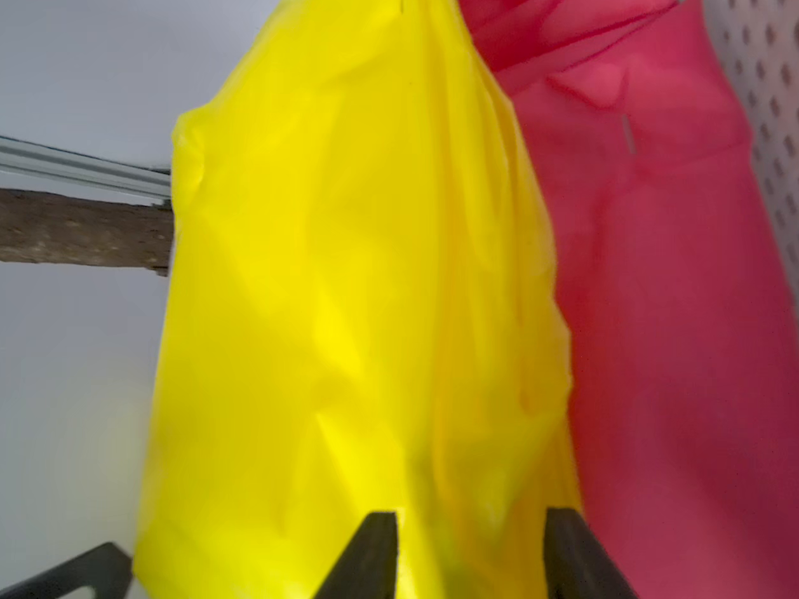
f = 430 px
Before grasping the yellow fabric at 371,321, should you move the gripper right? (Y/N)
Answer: N
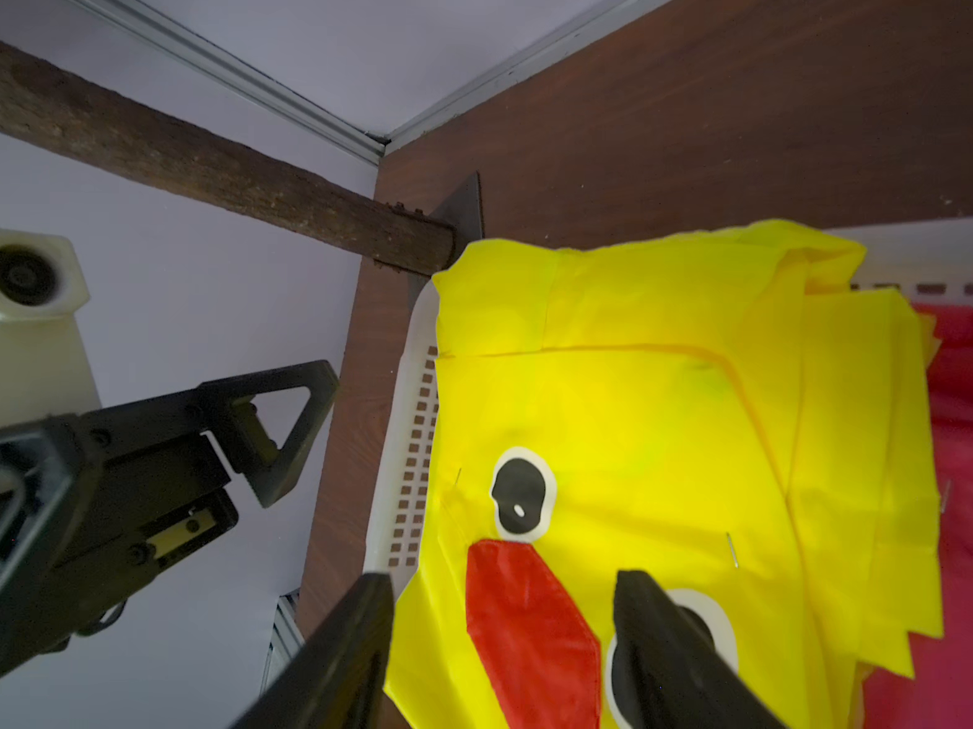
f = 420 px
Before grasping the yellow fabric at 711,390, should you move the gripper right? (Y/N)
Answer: Y
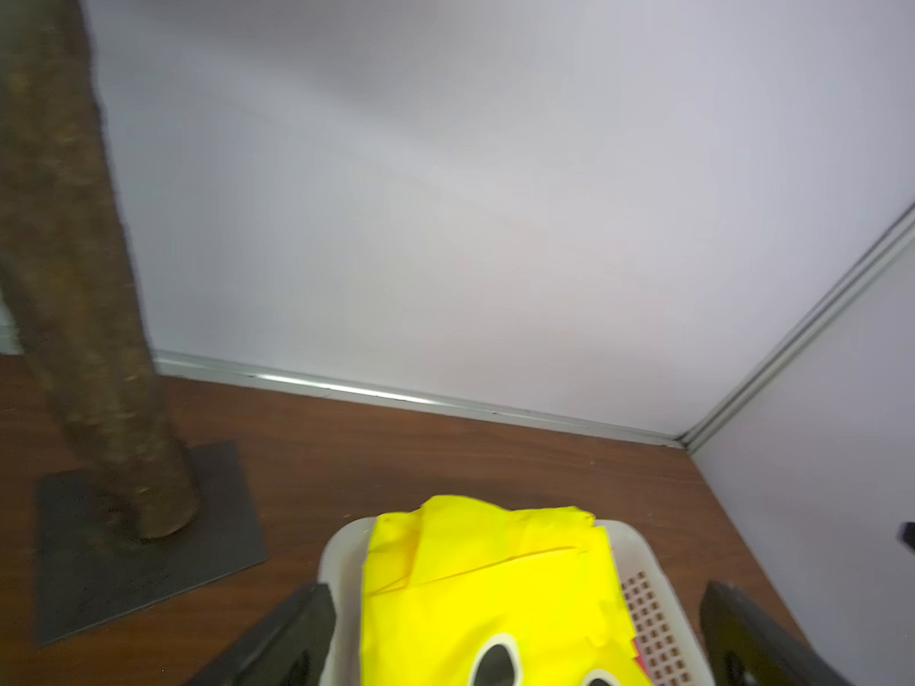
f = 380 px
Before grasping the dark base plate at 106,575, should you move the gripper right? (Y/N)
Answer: N
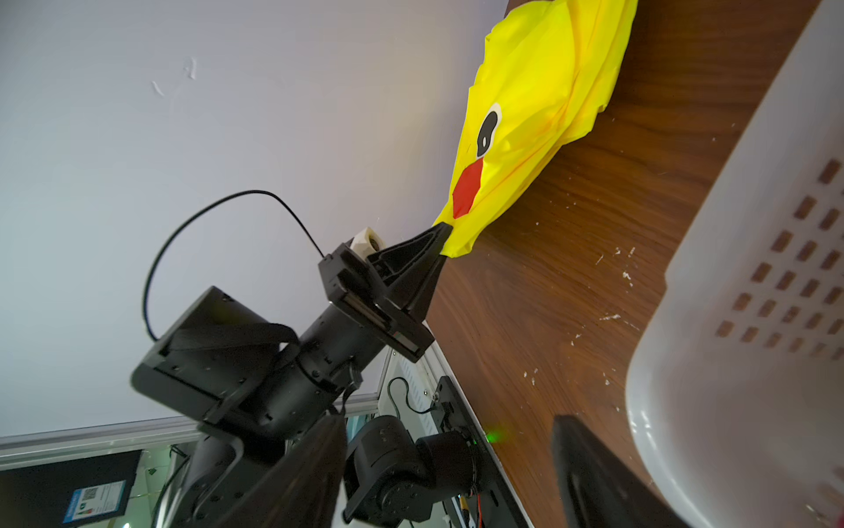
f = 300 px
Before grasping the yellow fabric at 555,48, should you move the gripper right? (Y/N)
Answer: Y
